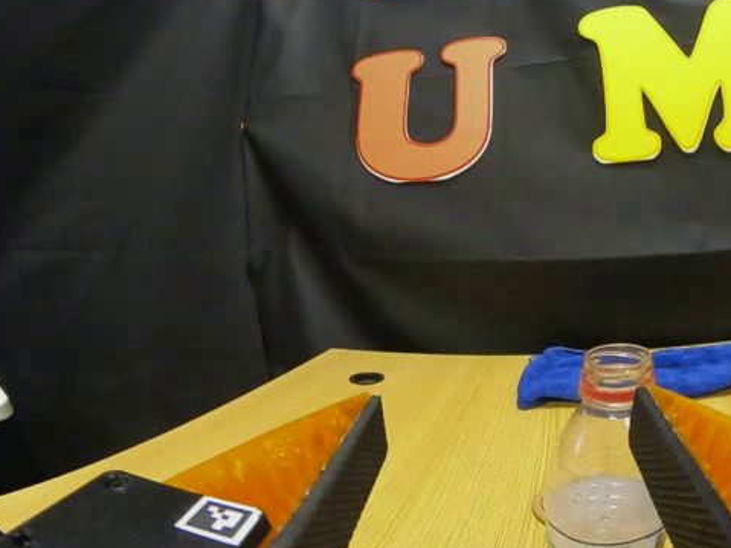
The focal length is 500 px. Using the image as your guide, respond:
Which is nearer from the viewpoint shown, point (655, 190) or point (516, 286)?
point (655, 190)

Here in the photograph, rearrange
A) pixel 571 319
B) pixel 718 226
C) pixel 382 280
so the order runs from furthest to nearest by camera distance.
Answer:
pixel 382 280 > pixel 571 319 > pixel 718 226

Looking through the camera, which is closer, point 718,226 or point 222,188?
point 718,226

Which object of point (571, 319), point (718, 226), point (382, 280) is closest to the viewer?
point (718, 226)

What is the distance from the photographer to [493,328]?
2.414 ft

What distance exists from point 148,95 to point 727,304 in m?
1.059

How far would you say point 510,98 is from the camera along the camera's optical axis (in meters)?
0.676

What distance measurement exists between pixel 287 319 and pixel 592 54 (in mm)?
759

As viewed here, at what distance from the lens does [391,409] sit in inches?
23.15

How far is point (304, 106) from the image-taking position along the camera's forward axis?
0.881 meters

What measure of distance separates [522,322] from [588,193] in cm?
24.3

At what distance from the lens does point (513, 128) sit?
2.225 feet

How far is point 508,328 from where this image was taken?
0.722 m

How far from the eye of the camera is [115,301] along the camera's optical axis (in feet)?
2.604

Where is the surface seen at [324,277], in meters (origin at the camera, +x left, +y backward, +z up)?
(0.077, -0.899, -0.008)

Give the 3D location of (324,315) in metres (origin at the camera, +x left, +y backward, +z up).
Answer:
(0.080, -0.919, -0.088)

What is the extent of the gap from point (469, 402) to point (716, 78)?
2.044ft

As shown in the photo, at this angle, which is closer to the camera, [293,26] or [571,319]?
[571,319]

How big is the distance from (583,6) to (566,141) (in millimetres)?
256

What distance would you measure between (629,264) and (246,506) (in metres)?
0.653

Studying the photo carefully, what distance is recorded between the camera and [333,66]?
855 millimetres

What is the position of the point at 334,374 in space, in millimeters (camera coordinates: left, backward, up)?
(52, -725, -171)

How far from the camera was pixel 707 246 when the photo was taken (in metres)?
0.553
